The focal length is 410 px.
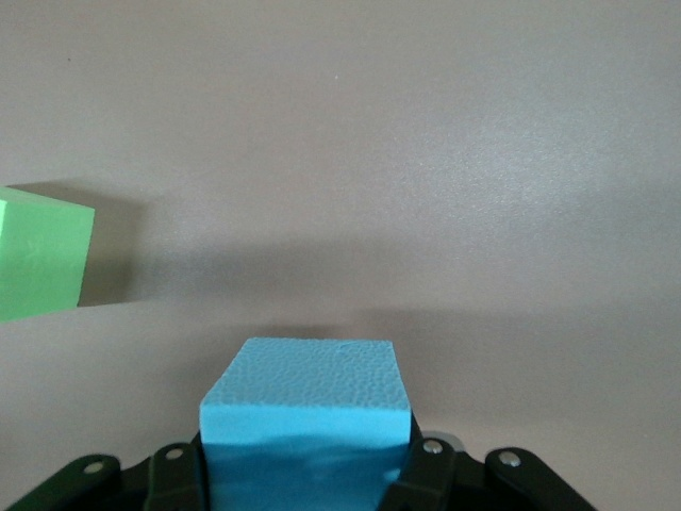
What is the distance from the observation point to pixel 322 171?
8.91 inches

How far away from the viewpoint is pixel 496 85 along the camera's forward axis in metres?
0.216

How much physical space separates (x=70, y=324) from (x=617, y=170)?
0.321 metres

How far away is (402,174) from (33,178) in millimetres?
216

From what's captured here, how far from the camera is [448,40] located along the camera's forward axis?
0.708ft

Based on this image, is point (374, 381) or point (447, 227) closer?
point (374, 381)

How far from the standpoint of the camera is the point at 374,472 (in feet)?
0.383

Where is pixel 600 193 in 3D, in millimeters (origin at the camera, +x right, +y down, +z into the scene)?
(136, -34, 215)

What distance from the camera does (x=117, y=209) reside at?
23.8 cm

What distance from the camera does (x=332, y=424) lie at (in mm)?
114

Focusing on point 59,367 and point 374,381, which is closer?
point 374,381

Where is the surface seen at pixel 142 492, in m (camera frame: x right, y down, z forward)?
(-0.051, 0.060, 0.103)

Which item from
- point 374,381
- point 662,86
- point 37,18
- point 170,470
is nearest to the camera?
point 170,470

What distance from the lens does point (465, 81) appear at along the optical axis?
21.7 centimetres

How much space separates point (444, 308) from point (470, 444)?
8.0 cm

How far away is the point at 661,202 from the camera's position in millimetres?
213

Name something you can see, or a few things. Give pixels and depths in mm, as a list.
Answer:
- matte green foam cube (42, 252): 209 mm
- light blue cube (304, 410): 113 mm

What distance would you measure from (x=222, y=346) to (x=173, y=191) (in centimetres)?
9.4
